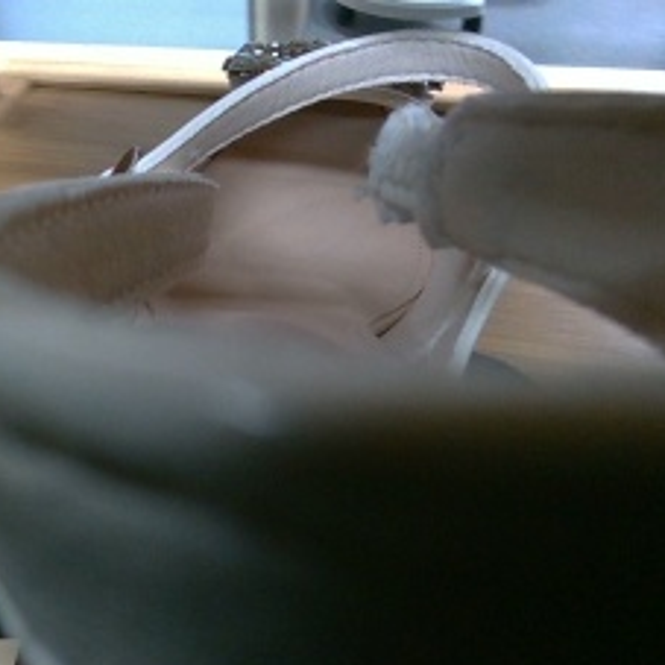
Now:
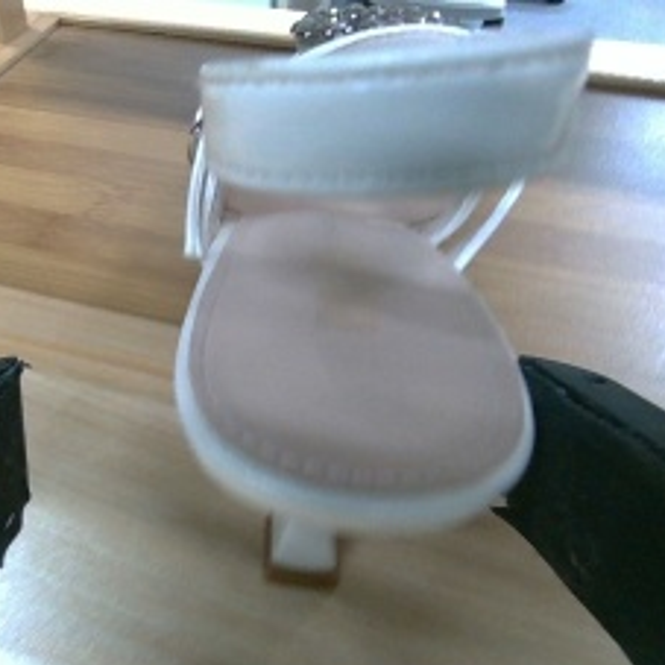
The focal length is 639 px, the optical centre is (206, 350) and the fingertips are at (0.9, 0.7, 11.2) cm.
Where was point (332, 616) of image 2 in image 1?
out of view
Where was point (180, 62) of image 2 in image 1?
[161, 123]
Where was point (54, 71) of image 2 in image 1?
[28, 143]
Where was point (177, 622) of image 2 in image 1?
out of view
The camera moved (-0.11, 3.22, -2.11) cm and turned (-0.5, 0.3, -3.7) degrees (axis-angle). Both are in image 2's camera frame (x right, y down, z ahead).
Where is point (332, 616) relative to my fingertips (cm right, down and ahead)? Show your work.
In image 1: out of view, so can't triangulate
Depth ≈ 13.2 cm
Right of the camera = (x − centre x) × depth / focal length = (332 − 206) × 13.2 / 639 = 2.6 cm
Down from the camera = (y − centre y) × depth / focal length = (616 − 350) × 13.2 / 639 = 5.5 cm
Offset = (right, down, depth) − fingertips = (2.6, 5.5, 13.2) − (0.9, 0.7, 11.2) = (1.7, 4.8, 2.0) cm
If I closed now, would that point be between the fingertips? no
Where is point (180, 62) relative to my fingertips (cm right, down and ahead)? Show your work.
In image 1: (161, 123)
Lens distortion: small
Corrected for the turn = (161, 123) rotated by (0.5, -0.3, 3.7) degrees = (172, 114)
Disparity in y = 114 − 62 = 52 px
Pixels from centre = 114 − 350 = -236 px
Depth = (focal length × move down − pixels from centre × move ahead) / disparity = (639 × 3.22 − (-236) × (-2.11)) / 52 = (2057.58 − 497.96) / 52 = 1559.62 / 52 = 30.0 cm
Right of the camera = (x − centre x) × depth / focal length = (180 − 206) × 30.0 / 639 = -1.2 cm
Down from the camera = (y − centre y) × depth / focal length = (62 − 350) × 30.0 / 639 = -13.5 cm
Offset = (right, down, depth) − fingertips = (-1.2, -13.5, 30.0) − (0.9, 0.7, 11.2) = (-2.1, -14.2, 18.8) cm
If I closed now, would that point be between the fingertips? no
